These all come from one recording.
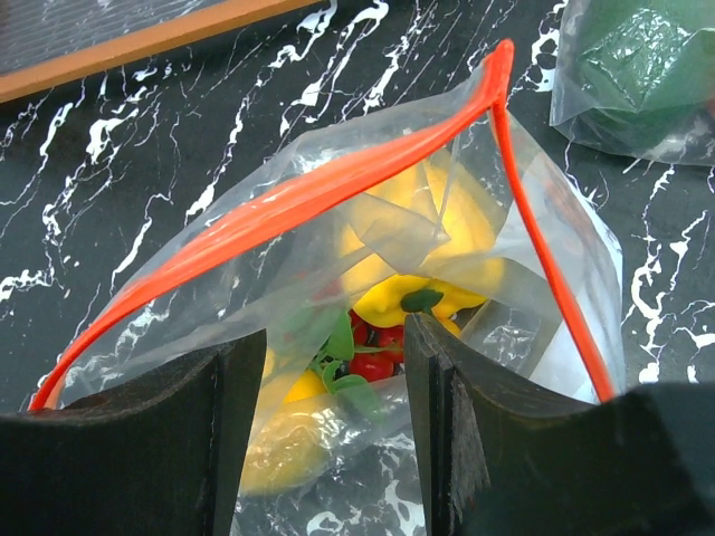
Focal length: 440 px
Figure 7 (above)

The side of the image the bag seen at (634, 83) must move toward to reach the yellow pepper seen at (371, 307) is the left.
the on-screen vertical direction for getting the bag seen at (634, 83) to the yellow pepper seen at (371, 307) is down
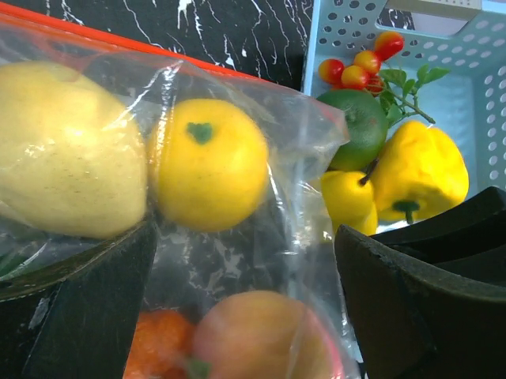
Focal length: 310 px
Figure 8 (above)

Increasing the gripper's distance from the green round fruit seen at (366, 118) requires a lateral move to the left.
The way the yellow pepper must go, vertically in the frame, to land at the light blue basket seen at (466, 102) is up.
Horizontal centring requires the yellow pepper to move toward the left.
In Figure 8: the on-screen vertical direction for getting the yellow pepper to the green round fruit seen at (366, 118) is up
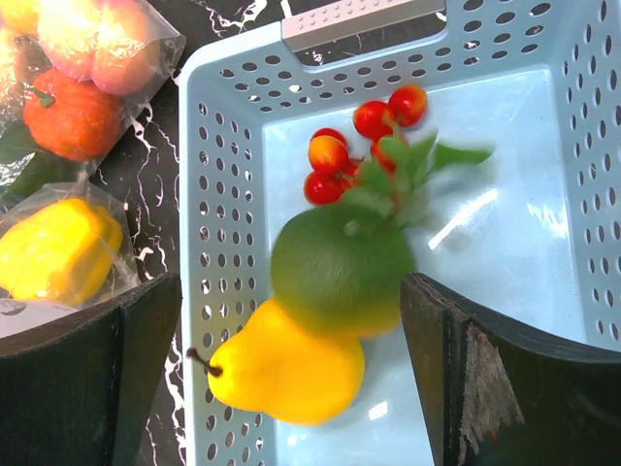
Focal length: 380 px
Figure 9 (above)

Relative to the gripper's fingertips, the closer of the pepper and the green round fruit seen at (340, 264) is the green round fruit.
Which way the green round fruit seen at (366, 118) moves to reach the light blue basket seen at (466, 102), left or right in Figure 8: right.
